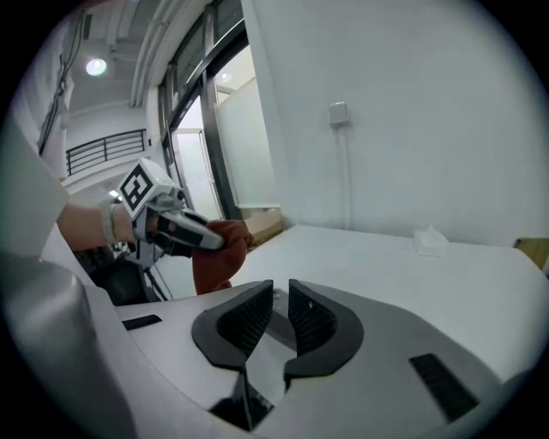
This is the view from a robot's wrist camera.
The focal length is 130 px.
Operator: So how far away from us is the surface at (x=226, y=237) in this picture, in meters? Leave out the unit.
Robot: 0.195
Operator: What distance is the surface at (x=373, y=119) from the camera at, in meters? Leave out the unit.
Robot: 0.366
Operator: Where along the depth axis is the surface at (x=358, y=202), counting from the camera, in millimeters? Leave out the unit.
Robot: 528
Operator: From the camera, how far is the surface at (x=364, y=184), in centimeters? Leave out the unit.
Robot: 48.9
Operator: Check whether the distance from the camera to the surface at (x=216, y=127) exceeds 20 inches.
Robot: yep
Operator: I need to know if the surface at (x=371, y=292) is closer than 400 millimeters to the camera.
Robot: yep
